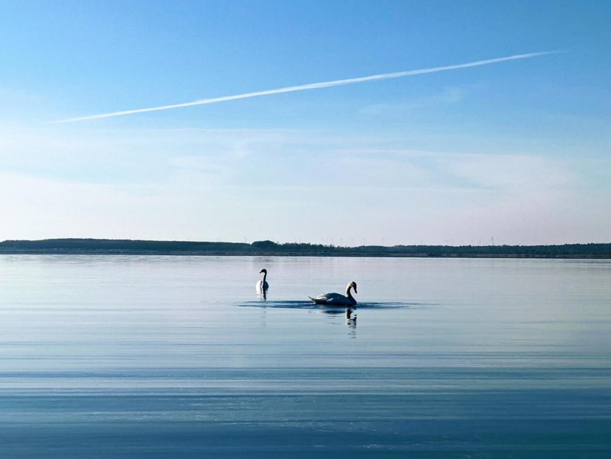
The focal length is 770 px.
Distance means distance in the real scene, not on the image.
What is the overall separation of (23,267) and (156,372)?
67.7 metres

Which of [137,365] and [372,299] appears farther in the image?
[372,299]

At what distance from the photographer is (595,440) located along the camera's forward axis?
31.4 ft

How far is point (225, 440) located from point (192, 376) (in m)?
4.75

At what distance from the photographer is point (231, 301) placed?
109 ft

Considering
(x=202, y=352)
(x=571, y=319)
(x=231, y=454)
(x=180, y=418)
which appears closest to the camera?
(x=231, y=454)

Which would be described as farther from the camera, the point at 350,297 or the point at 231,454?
the point at 350,297

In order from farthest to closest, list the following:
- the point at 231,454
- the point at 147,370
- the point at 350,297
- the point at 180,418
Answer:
the point at 350,297 → the point at 147,370 → the point at 180,418 → the point at 231,454

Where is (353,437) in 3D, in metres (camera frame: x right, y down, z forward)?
(0.60, 2.60, 9.64)

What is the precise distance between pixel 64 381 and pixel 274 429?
198 inches

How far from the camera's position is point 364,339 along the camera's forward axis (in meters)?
20.1

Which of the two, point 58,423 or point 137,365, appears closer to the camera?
point 58,423

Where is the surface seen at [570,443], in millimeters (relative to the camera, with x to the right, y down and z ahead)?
(3270, 2633, 9466)

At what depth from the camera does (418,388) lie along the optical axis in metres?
13.0

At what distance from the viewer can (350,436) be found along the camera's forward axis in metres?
9.66

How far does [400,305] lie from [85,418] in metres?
21.6

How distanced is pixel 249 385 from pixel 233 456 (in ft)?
14.2

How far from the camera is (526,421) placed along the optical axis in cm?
1057

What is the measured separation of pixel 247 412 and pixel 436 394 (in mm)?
3317

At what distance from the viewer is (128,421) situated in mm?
10418

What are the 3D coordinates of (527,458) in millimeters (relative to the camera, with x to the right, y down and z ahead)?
(2548, 2628, 8832)

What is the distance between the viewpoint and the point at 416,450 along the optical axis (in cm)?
906

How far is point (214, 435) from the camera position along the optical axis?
9688 mm
